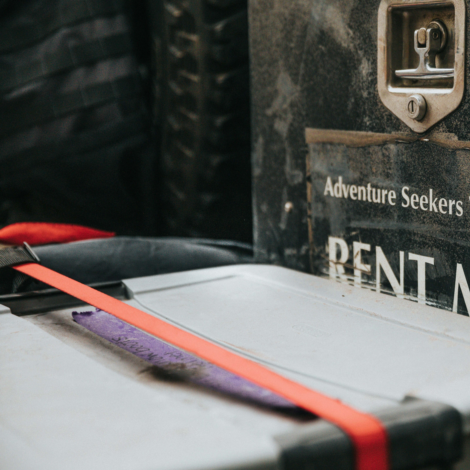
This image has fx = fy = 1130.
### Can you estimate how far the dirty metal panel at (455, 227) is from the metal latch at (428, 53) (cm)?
Going straight from the metal latch at (428, 53) to the dirty metal panel at (455, 227) covers 20 centimetres.

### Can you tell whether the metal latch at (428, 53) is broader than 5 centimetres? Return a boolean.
True

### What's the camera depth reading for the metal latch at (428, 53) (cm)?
The metal latch at (428, 53) is at a depth of 129 centimetres.

